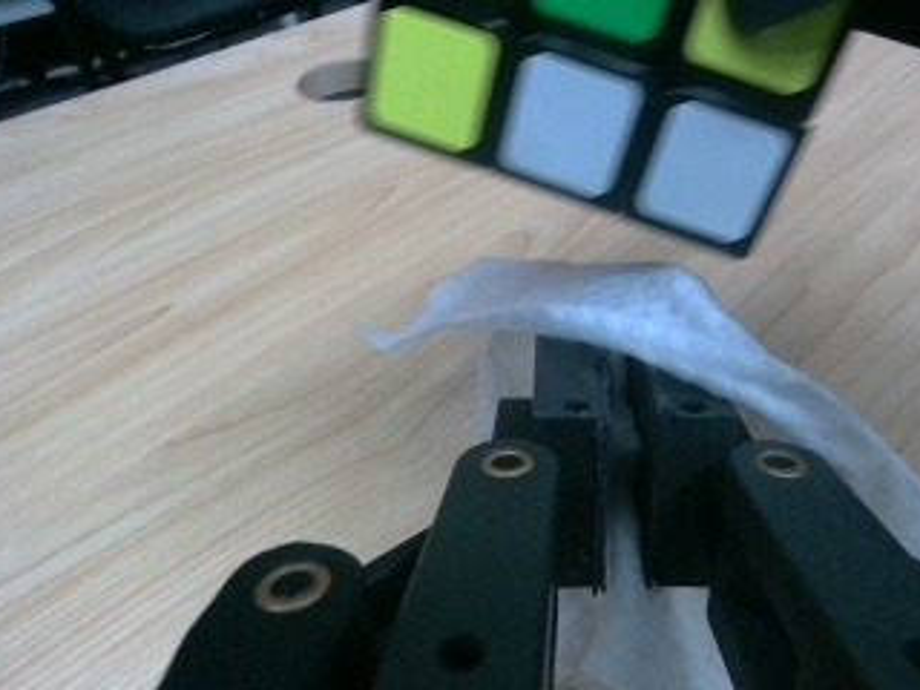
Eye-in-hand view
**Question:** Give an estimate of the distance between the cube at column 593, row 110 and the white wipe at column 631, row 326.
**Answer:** approx 3.5 centimetres

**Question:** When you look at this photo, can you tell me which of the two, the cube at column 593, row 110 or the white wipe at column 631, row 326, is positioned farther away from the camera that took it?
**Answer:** Looks like the white wipe.

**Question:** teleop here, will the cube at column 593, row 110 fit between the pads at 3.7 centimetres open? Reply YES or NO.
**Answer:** YES.

